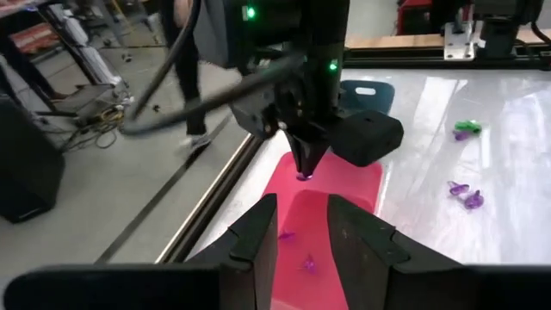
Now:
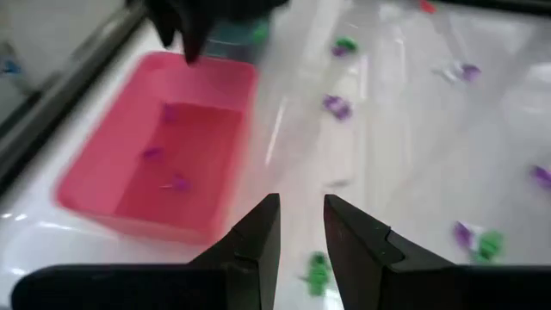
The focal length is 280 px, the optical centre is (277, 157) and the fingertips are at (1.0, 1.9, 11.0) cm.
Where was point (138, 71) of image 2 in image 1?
[278, 168]
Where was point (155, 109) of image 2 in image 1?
[288, 197]
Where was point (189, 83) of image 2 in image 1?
[316, 174]
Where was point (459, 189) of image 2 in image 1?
out of view
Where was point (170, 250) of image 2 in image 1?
out of view
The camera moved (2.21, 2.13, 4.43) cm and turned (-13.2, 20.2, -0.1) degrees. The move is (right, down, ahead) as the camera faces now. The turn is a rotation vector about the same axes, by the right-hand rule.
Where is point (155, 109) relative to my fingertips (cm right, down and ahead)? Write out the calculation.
Match in image 1: (288, 197)
Lens distortion: small
With the camera's turn undone = (288, 197) rotated by (13.2, -20.2, 0.1) degrees = (186, 132)
Parallax in x = 186 - 155 = 31 px
Pixels from centre = 186 - 277 = -91 px
Depth = (focal length * move right - pixels from centre * move ahead) / parallax = (280 * 2.21 - (-91) * 4.43) / 31 = (618.8 - (-403.13)) / 31 = 1021.93 / 31 = 33.0 cm
Right of the camera ≈ -14.5 cm
Down from the camera ≈ -5.7 cm
Offset = (right, down, depth) - fingertips = (-14.5, -5.7, 33.0) - (1.0, 1.9, 11.0) = (-15.5, -7.6, 22.0) cm
Between the fingers? no
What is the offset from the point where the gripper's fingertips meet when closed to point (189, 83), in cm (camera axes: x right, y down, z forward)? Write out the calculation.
Match in image 1: (316, 174)
Lens distortion: small
With the camera's turn undone = (316, 174) rotated by (13.2, -20.2, 0.1) degrees = (216, 108)
Parallax in x = 216 - 189 = 27 px
Pixels from centre = 216 - 277 = -61 px
Depth = (focal length * move right - pixels from centre * move ahead) / parallax = (280 * 2.21 - (-61) * 4.43) / 27 = (618.8 - (-270.23)) / 27 = 889.03 / 27 = 32.9 cm
Right of the camera = (x - centre x) * depth / focal length = (189 - 277) * 32.9 / 280 = -10.3 cm
Down from the camera = (y - centre y) * depth / focal length = (83 - 157) * 32.9 / 280 = -8.7 cm
Offset = (right, down, depth) - fingertips = (-10.3, -8.7, 32.9) - (1.0, 1.9, 11.0) = (-11.3, -10.6, 21.9) cm
Between the fingers? no
